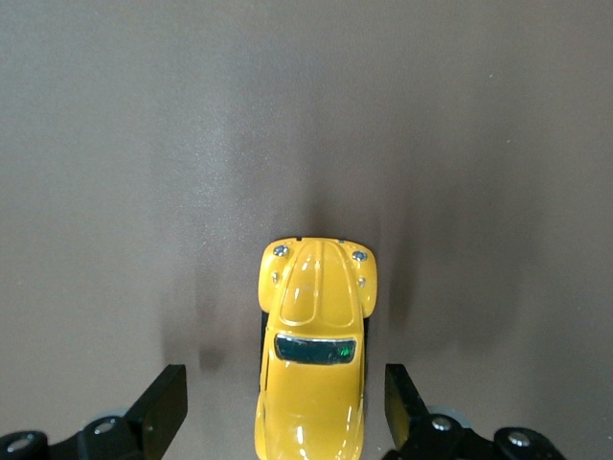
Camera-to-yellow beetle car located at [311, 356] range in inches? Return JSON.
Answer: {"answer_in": 5.1}
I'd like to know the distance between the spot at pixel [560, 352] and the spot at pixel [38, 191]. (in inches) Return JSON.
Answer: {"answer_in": 9.2}
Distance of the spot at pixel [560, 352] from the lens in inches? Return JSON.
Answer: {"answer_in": 6.3}
